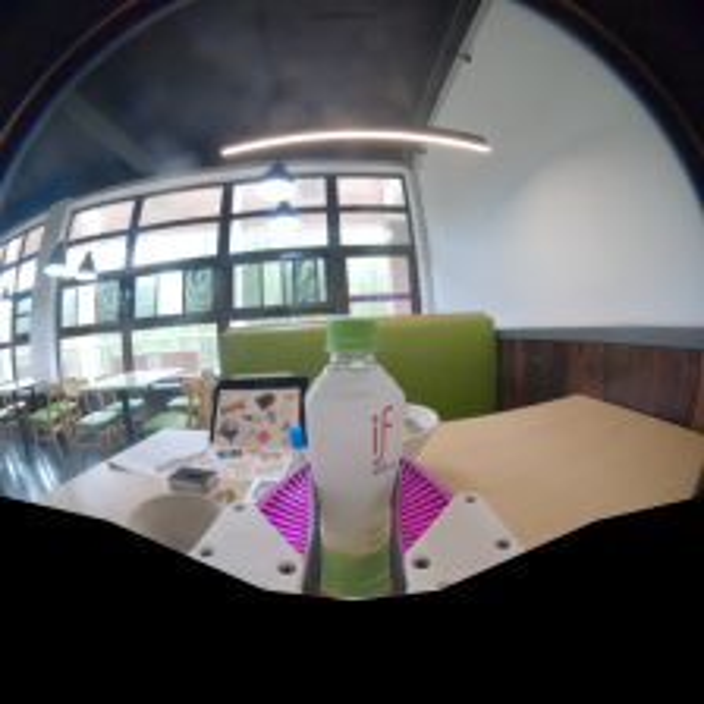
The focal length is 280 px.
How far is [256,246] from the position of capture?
2.88 metres

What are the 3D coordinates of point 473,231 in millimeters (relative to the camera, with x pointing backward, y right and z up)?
(-1873, 951, 946)

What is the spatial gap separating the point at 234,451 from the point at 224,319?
2.67 m

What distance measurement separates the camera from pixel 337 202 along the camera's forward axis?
119.61 inches

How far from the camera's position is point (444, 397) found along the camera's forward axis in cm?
119.5

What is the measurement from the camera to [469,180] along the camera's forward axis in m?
1.70

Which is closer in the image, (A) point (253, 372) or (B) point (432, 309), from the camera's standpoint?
(A) point (253, 372)

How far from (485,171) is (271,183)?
152.7 cm

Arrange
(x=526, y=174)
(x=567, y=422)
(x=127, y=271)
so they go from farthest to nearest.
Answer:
(x=127, y=271) → (x=526, y=174) → (x=567, y=422)

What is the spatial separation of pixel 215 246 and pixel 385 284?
2085 millimetres

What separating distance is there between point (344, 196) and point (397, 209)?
0.71m

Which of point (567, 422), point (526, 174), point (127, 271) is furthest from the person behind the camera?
point (127, 271)

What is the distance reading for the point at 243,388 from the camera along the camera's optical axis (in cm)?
63.8

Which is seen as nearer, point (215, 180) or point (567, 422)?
point (567, 422)

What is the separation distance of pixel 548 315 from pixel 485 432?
3.559 ft

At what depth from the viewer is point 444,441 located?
0.48m

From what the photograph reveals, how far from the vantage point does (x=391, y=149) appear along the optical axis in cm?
284.7

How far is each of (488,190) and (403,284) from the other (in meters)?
1.85

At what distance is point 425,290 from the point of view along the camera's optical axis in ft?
10.28

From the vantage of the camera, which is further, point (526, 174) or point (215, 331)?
point (215, 331)

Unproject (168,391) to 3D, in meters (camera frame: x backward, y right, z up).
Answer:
(-2.422, -1.960, -0.429)

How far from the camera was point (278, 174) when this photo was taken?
64.82 inches

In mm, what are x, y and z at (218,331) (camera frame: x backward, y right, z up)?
(-2819, -1498, 217)
